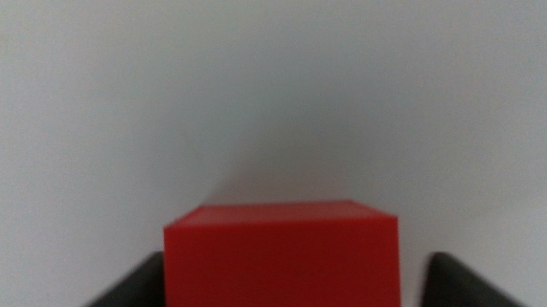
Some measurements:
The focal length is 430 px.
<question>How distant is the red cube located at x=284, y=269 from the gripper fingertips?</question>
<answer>Estimated at 0.8 inches.</answer>
